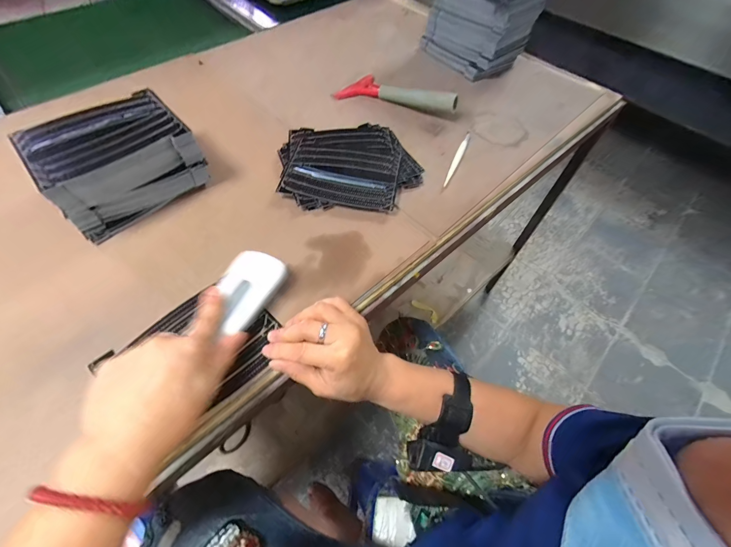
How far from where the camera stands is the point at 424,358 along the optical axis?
559 millimetres

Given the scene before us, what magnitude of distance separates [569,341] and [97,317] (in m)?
1.268

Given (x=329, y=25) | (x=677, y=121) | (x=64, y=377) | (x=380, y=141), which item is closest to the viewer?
(x=64, y=377)

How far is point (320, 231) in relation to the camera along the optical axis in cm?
41.4

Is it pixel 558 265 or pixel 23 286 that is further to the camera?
pixel 558 265

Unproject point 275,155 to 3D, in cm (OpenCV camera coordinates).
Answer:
(-13.2, -17.4, 47.3)

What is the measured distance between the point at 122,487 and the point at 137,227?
31.5 centimetres

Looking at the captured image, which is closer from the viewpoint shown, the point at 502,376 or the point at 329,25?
the point at 329,25

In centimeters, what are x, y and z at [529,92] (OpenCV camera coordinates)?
(36.5, -40.3, 71.3)

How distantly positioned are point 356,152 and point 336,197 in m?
0.096

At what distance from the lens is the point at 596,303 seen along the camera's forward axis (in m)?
1.162

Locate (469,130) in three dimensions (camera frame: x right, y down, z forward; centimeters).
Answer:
(17.4, -24.0, 53.8)

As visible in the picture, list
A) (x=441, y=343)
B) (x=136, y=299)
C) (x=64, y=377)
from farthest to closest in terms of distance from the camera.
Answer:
(x=441, y=343) > (x=136, y=299) > (x=64, y=377)

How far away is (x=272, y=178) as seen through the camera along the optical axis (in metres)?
0.448

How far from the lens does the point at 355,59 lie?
69.0cm

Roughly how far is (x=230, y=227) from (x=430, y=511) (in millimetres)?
471

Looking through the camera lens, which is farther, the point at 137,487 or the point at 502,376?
the point at 502,376

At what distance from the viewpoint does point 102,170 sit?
0.354m

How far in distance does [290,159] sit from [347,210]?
0.125 meters

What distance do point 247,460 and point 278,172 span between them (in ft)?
2.034

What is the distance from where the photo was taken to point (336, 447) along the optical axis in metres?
0.943

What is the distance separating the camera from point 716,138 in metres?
1.034

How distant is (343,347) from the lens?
0.298 meters
